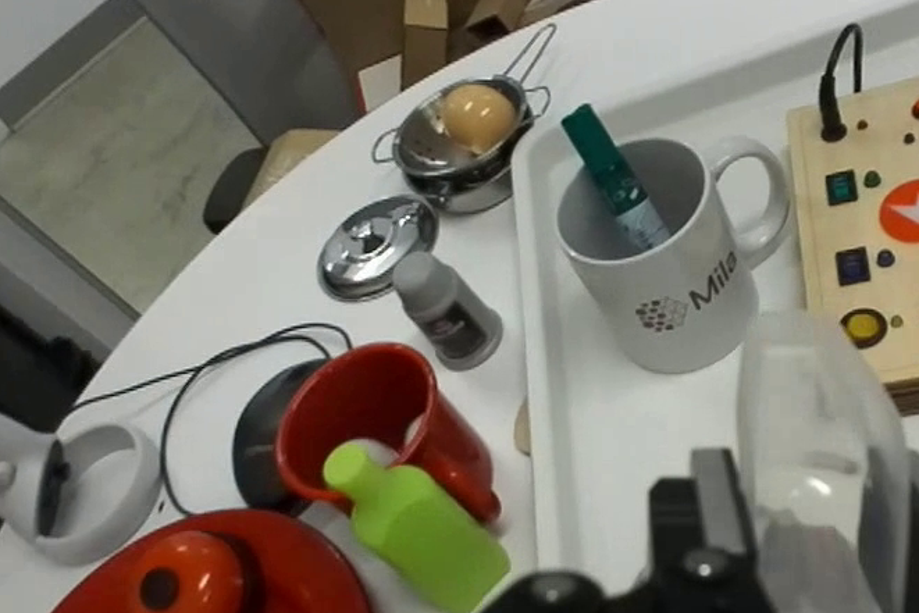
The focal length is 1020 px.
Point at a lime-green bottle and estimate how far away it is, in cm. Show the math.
Pixel: (426, 533)
Edges: (380, 557), (444, 490)
Span in the image = sqrt((444 - 380)^2 + (557 - 490)^2) = 93 px
True span ≈ 4.2 cm
Distance from the camera = focal length * true span / span in the image = 1020 * 4.2 / 93 = 46.1 cm
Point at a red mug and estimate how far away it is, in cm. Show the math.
Pixel: (448, 448)
Edges: (282, 419), (478, 437)
Span in the image = sqrt((478 - 282)^2 + (437 - 419)^2) = 197 px
True span ≈ 10.1 cm
Distance from the camera = focal length * true span / span in the image = 1020 * 10.1 / 197 = 52.3 cm
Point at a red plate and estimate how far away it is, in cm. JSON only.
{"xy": [334, 601], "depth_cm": 54.0}
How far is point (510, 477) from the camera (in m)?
0.566
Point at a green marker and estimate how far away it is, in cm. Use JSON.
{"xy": [615, 184], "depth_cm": 50.8}
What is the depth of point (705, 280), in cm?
49.6
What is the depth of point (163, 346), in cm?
75.3
